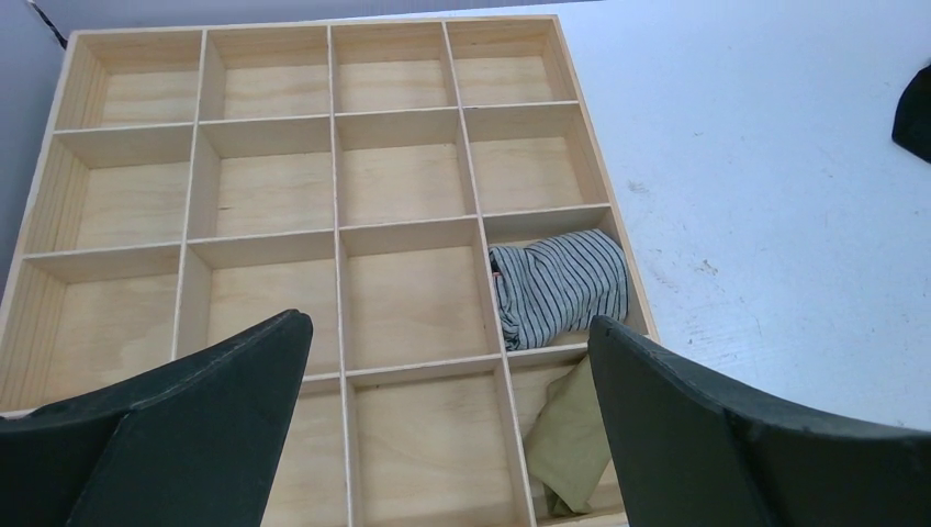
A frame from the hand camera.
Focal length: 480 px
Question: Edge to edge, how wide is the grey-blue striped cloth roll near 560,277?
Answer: approx. 10.1 centimeters

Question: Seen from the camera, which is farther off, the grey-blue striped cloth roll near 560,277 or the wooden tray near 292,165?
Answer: the wooden tray

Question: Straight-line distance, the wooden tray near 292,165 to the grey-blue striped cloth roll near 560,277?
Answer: approx. 25.9 centimeters

